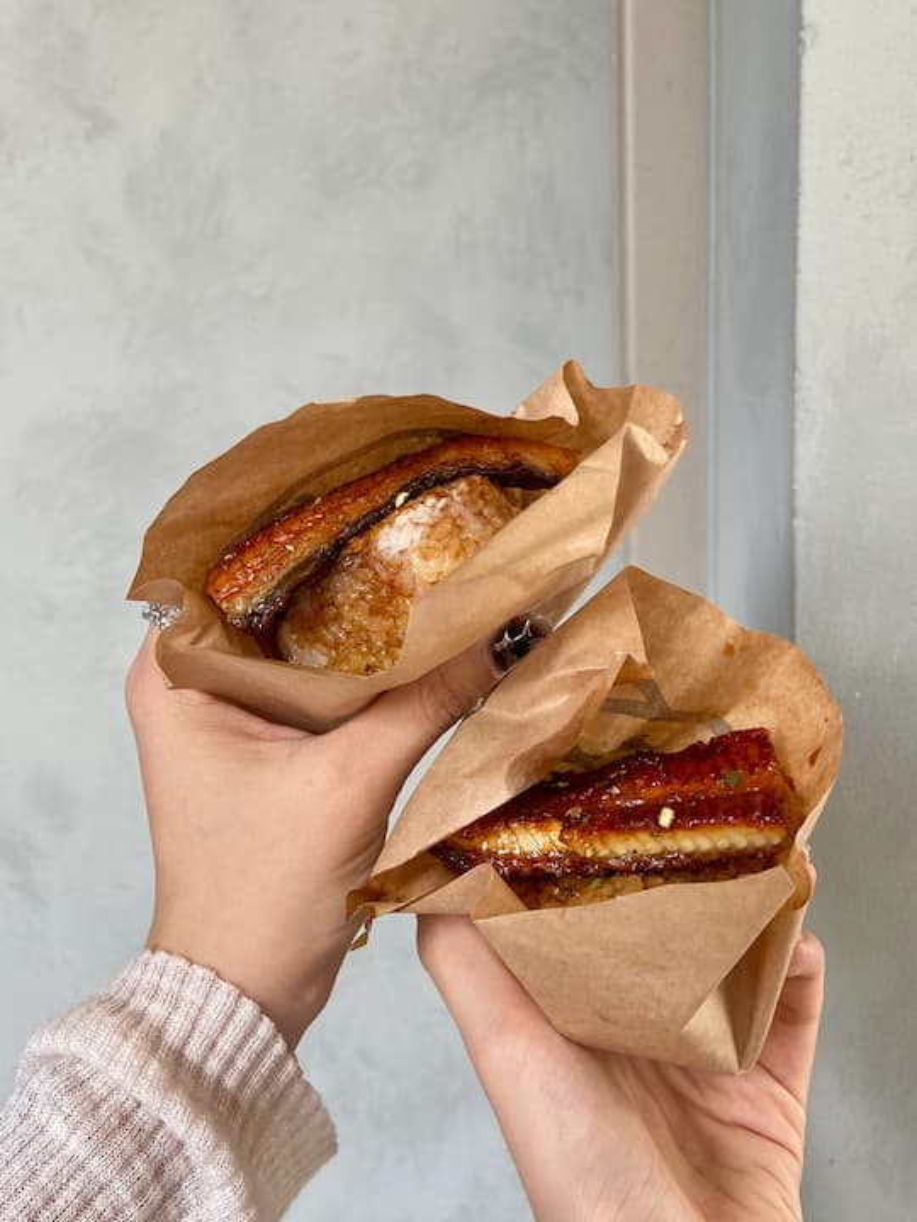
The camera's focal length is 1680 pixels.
In reality, the ribbed sweater cuff is 8 cm wide.
The longest visible dimension of the grilled eel fillet seen at [360, 510] is 11 cm.
